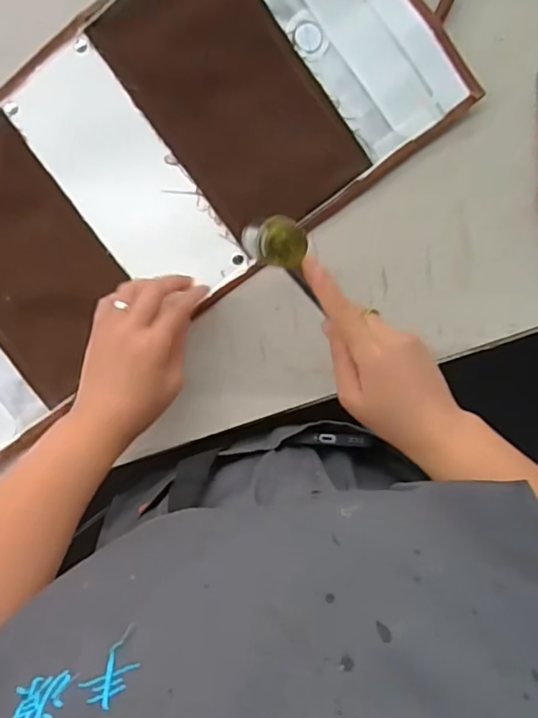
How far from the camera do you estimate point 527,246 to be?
17.58 inches

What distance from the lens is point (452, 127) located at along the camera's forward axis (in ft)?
1.47

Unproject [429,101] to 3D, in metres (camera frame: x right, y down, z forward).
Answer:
(0.124, -0.197, 0.433)

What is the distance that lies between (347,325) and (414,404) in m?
0.07

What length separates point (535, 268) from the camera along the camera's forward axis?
44.7cm

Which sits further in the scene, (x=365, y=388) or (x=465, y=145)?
(x=465, y=145)

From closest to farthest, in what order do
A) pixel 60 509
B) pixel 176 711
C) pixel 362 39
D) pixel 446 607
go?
pixel 176 711 < pixel 446 607 < pixel 60 509 < pixel 362 39

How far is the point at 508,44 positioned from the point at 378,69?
104 mm

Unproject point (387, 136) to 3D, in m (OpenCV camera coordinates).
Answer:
(0.092, -0.173, 0.436)

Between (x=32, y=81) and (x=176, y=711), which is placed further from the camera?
(x=32, y=81)

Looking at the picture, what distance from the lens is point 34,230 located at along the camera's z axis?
464 millimetres

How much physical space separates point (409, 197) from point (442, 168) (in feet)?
0.11

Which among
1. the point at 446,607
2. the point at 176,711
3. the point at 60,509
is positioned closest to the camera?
the point at 176,711

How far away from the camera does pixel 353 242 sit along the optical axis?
0.46 meters

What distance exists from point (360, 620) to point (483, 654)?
0.04m

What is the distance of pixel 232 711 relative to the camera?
155 mm

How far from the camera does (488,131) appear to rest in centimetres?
44.6

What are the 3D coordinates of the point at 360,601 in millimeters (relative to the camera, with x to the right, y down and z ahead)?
(31, 81, 181)

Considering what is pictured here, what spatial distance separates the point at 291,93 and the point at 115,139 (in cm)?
14.4

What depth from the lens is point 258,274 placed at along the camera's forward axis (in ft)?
1.51

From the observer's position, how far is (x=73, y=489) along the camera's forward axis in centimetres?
35.7

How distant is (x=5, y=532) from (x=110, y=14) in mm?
380

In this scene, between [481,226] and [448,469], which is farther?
[481,226]
